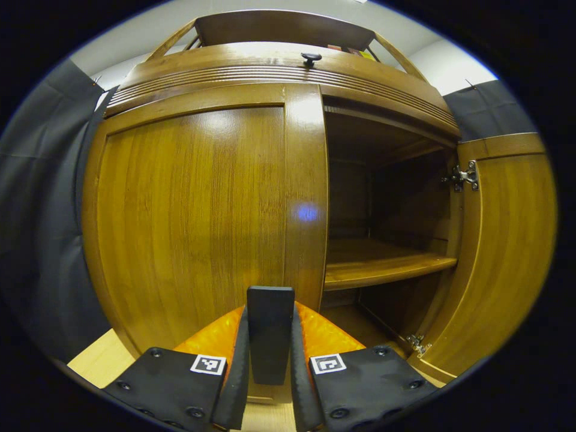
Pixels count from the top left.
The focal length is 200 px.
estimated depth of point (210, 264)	6.2 inches
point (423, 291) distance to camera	12.0 inches
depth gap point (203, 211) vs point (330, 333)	2.5 inches
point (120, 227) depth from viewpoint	6.0 inches
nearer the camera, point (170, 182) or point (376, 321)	Point (170, 182)
